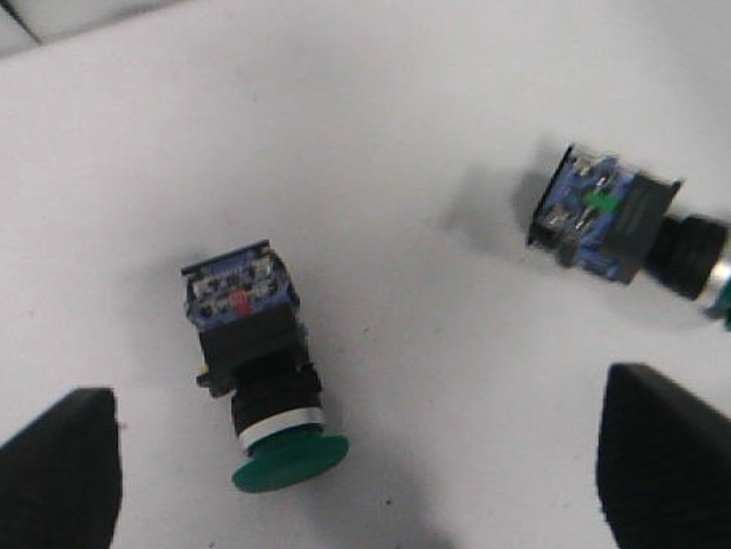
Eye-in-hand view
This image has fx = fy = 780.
How far away does the surface at (67,527) sit from the point where this was shot? Answer in a sentence. It's roughly 3.6 inches from the lens.
How far away does the surface at (636,238) sit from the point where this was shot? Answer in a sentence. It's roughly 10.3 inches from the lens.
How far away does the surface at (675,524) sit from the point where this was shot? Answer in a sentence. It's roughly 3.6 inches from the lens.
How far away does the surface at (211,304) sit from the point where this was shot? Answer in a sentence. It's roughly 10.5 inches from the lens.
How far away does the surface at (650,468) sit from the point where this was shot? Answer in a sentence. It's roughly 3.8 inches from the lens.
